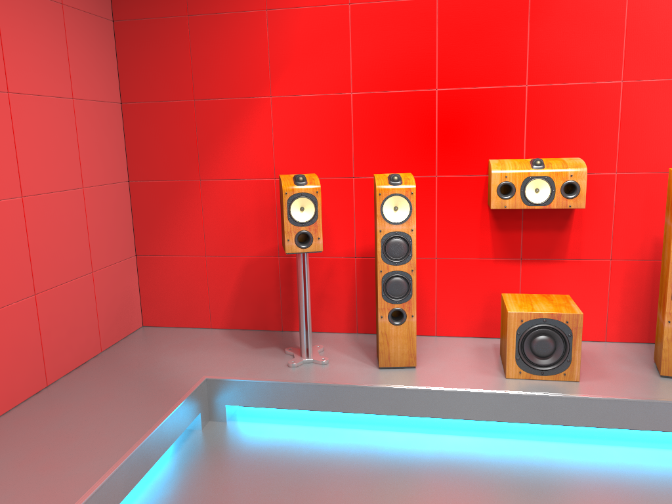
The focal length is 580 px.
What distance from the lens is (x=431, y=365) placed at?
10.5 ft

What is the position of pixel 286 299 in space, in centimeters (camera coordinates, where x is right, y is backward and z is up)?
(-32, -379, -31)

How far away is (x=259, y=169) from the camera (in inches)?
144

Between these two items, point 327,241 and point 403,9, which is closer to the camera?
point 403,9

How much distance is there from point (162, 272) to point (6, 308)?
48.1 inches

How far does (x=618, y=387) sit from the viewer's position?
9.38 feet

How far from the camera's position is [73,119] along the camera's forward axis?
3.27m

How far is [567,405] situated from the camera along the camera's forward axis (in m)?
2.79

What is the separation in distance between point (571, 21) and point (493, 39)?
1.37ft

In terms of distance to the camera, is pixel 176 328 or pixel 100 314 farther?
pixel 176 328

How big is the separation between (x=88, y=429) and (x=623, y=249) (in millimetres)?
2969

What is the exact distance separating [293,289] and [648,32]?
8.19ft

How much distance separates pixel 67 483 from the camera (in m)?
2.19

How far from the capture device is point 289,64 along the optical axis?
3496 millimetres

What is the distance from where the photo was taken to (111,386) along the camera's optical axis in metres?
3.05

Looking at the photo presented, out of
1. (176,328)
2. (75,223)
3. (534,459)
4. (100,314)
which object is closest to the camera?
(534,459)

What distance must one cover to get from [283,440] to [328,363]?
0.51 meters

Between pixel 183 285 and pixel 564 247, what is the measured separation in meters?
2.43

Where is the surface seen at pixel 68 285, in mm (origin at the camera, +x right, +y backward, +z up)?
(-1485, -3232, -184)

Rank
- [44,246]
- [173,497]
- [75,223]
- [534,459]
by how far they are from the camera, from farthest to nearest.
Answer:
1. [75,223]
2. [44,246]
3. [534,459]
4. [173,497]

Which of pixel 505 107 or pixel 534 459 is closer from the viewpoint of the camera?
pixel 534 459

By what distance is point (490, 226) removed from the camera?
346 centimetres

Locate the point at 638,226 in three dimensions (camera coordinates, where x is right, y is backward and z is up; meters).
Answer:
(1.72, -3.31, 0.15)
